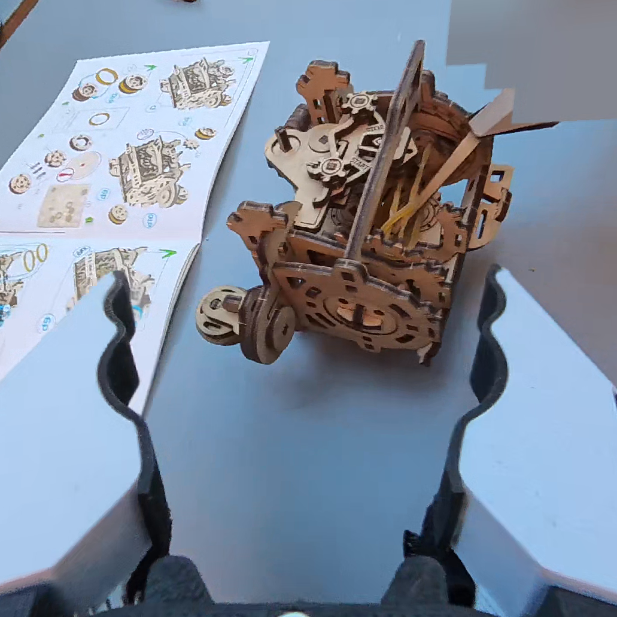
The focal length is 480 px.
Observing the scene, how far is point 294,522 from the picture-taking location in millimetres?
163

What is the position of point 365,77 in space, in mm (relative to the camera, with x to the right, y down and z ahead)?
(32, -126, 264)

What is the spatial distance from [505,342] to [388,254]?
0.169 feet

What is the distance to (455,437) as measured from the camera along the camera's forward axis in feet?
0.259

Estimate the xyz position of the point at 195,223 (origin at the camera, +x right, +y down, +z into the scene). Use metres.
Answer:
(-0.055, -0.041, 0.235)

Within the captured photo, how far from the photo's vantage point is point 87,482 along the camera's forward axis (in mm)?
72

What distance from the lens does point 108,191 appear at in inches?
10.03

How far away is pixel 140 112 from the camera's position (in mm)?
290

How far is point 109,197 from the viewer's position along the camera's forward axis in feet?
0.832

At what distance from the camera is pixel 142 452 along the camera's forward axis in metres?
0.076

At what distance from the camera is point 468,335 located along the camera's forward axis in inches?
7.11

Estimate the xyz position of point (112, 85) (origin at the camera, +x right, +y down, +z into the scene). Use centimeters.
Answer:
(-12.8, -14.5, 31.5)

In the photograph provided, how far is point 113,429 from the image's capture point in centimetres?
8.0
